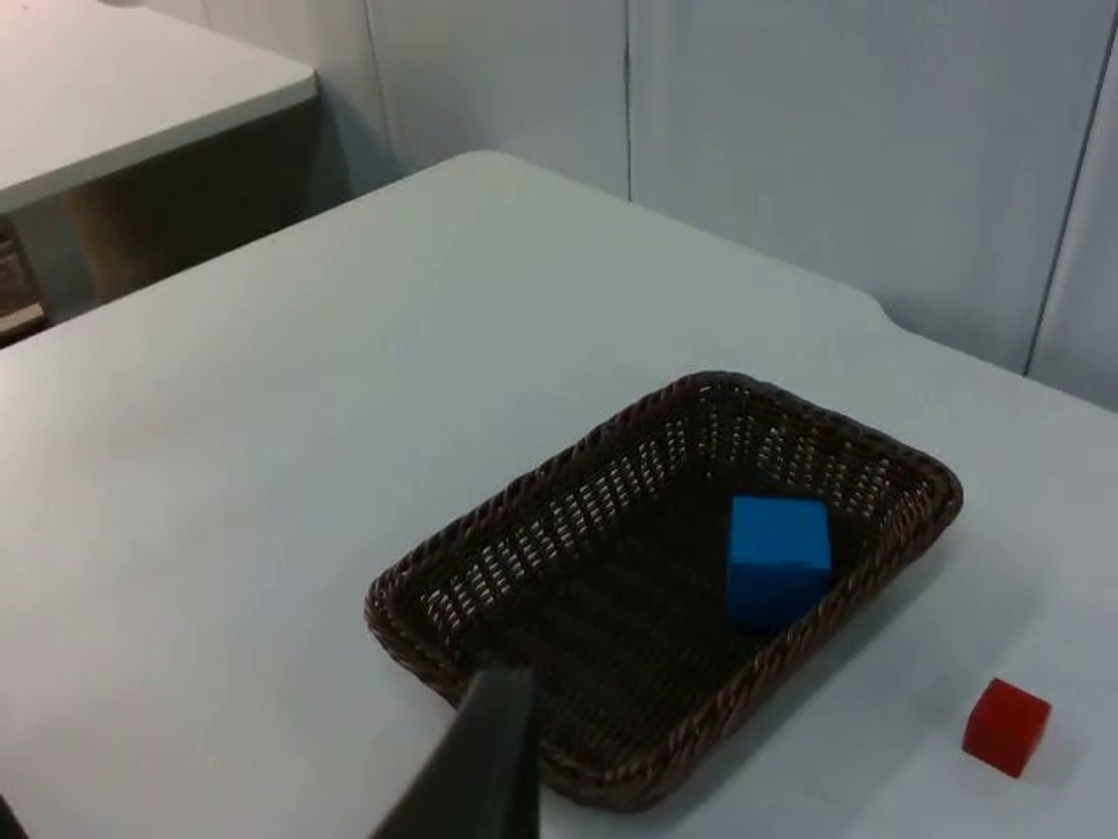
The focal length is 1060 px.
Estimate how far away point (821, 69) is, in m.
0.794
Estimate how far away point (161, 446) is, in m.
0.755
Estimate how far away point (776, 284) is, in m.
0.886
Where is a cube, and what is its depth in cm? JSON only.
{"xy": [778, 556], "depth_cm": 54.6}
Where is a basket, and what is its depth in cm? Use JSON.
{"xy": [577, 507], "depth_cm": 62.3}
